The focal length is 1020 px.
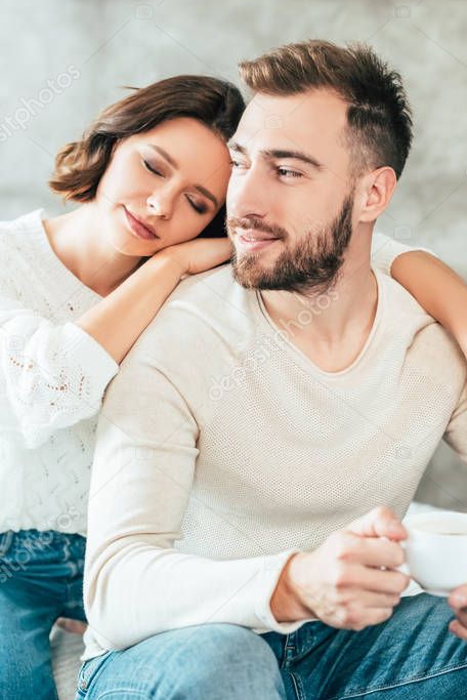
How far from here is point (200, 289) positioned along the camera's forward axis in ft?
4.81

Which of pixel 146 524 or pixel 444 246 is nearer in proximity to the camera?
pixel 146 524

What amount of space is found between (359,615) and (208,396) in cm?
41

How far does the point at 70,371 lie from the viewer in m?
1.33

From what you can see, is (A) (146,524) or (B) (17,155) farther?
(B) (17,155)

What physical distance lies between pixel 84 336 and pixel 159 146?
1.15 feet

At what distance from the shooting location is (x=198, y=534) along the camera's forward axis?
1.37 m

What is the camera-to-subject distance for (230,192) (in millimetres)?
1459

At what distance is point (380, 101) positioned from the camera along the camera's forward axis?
5.00 ft

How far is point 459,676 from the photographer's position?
4.02 feet

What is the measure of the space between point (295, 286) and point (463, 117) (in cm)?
176

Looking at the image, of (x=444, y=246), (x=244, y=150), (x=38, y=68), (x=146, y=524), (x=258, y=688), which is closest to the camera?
(x=258, y=688)

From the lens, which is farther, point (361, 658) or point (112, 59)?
point (112, 59)

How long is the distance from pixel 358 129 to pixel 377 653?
73 cm

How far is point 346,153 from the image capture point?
1.48 metres

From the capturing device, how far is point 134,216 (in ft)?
5.01

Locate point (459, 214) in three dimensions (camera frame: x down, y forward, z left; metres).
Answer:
(-0.39, 3.01, -0.66)

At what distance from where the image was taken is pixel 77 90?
2.59 meters

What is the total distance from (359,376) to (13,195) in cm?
142

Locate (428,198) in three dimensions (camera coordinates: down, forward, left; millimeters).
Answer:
(-432, 2962, -558)

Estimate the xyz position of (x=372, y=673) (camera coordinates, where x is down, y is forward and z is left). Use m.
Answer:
(0.40, 1.25, -0.17)

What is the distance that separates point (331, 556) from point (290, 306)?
19.6 inches

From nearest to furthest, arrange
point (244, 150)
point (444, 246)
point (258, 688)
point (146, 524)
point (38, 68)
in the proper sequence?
point (258, 688) < point (146, 524) < point (244, 150) < point (38, 68) < point (444, 246)
